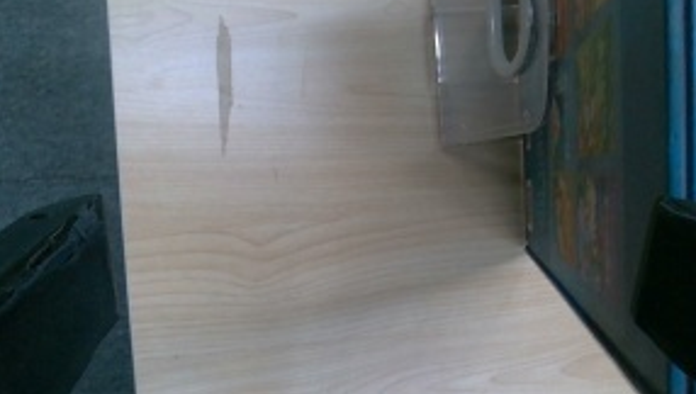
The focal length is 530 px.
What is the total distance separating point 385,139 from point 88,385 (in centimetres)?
84.3

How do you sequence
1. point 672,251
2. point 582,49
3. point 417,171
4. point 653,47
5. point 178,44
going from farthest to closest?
point 417,171, point 178,44, point 582,49, point 653,47, point 672,251

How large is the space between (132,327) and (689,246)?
1.137ft

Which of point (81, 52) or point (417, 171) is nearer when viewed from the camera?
point (417, 171)

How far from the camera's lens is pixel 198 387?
1.194ft

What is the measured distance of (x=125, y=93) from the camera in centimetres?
34.8

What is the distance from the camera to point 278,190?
1.217ft

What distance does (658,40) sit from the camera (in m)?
0.127

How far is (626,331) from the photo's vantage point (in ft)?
0.525

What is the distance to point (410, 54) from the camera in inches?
15.28

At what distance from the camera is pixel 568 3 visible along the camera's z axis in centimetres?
21.6

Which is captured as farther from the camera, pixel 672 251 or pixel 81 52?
pixel 81 52

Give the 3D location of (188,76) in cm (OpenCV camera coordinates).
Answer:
(-10.9, -8.2, 35.6)

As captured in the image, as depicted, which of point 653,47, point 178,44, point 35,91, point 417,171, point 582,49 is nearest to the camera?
point 653,47

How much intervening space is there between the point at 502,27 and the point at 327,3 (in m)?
0.128

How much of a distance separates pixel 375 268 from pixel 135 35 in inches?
9.16

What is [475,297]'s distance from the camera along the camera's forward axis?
1.328 feet

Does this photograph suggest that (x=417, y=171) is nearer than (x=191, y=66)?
No

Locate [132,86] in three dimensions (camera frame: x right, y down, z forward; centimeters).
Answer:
(-14.5, -7.5, 34.8)

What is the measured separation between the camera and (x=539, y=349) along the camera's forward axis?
16.42 inches

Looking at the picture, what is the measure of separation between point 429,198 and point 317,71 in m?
0.123

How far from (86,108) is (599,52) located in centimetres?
93.2

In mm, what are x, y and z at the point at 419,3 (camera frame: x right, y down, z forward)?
(51, -141, 389)
